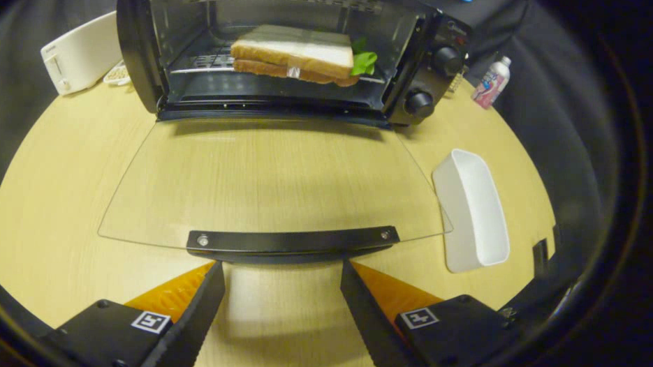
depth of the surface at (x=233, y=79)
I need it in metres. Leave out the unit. 0.252
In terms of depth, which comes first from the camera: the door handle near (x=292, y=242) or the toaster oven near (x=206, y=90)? door handle
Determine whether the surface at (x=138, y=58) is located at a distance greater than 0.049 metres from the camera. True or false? True
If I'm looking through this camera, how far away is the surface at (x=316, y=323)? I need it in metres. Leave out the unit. 0.144
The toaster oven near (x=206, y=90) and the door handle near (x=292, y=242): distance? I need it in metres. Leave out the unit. 0.233
